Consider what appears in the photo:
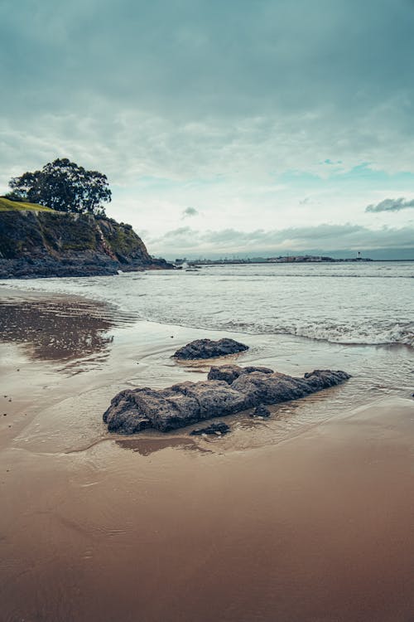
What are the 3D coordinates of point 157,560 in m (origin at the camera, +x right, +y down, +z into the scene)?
(-0.36, 1.80, 2.56)

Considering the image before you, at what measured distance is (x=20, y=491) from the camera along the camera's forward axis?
339 cm

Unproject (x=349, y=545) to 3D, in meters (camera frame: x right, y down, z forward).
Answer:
(1.07, 1.77, 2.68)

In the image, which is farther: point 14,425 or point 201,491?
point 14,425

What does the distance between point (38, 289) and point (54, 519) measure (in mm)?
30367

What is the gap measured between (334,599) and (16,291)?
2961 centimetres

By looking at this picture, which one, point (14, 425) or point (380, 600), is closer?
point (380, 600)

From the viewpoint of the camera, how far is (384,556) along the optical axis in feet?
8.45

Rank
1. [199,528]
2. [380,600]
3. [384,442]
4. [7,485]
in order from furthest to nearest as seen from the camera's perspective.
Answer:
[384,442], [7,485], [199,528], [380,600]

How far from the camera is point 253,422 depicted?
492 cm

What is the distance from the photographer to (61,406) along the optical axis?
5434 mm

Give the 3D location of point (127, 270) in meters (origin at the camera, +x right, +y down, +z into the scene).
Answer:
(-17.75, -8.92, 78.81)

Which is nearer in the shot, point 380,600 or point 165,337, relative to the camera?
point 380,600

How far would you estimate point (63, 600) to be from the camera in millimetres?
2264

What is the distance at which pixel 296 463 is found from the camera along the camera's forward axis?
12.6ft

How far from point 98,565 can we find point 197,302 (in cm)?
1798

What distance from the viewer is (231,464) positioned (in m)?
3.85

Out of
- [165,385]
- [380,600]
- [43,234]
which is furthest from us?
[43,234]

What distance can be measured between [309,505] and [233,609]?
1.22m

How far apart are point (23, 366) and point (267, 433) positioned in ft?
18.3

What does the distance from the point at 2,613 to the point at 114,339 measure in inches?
331

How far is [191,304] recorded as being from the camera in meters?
19.1

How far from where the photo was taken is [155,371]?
7.32 metres
